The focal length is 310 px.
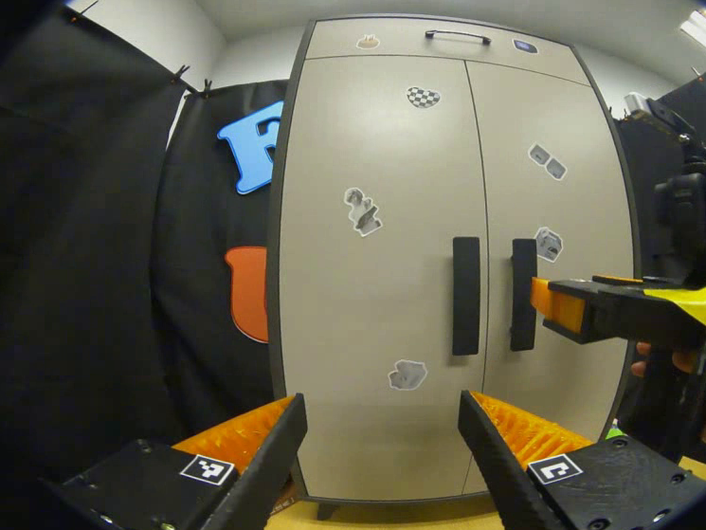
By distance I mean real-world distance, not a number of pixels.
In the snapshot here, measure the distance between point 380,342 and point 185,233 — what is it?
2.179ft

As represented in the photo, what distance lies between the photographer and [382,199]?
1.099 feet

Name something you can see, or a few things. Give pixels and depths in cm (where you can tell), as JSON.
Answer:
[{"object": "slim handle", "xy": [457, 36]}, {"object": "beige shoe cabinet", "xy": [374, 138], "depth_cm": 33.8}]

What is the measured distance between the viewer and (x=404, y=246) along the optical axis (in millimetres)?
332

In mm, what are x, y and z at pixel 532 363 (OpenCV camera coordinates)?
(218, 140, 309)

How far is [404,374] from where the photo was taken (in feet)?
1.080

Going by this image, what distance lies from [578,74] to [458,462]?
0.739 m

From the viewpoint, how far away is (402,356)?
330 millimetres

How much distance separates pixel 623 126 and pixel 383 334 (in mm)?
1157

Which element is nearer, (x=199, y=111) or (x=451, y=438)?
(x=451, y=438)

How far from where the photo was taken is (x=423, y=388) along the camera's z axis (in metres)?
0.327

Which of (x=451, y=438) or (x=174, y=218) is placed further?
(x=174, y=218)

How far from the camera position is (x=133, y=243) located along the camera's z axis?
61.3 centimetres

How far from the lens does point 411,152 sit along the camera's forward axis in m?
0.334

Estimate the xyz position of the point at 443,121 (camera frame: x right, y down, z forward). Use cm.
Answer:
(10.9, -20.7, 33.3)

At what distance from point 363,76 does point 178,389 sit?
92.2cm

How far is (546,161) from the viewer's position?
0.314 m

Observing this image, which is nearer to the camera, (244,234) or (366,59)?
(366,59)
